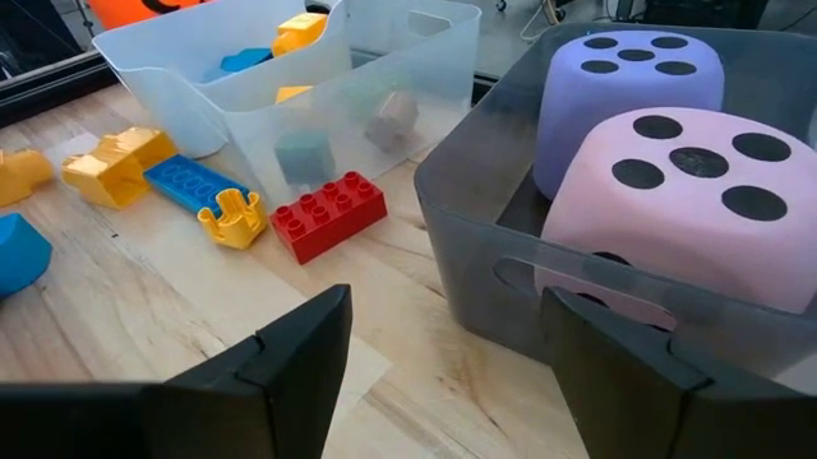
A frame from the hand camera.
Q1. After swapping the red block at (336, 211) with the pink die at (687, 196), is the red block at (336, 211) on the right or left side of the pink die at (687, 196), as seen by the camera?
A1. right

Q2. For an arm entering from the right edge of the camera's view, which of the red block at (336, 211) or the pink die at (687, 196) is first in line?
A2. the pink die

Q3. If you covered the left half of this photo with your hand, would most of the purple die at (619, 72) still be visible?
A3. yes

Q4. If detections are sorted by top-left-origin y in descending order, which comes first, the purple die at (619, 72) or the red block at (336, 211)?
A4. the red block

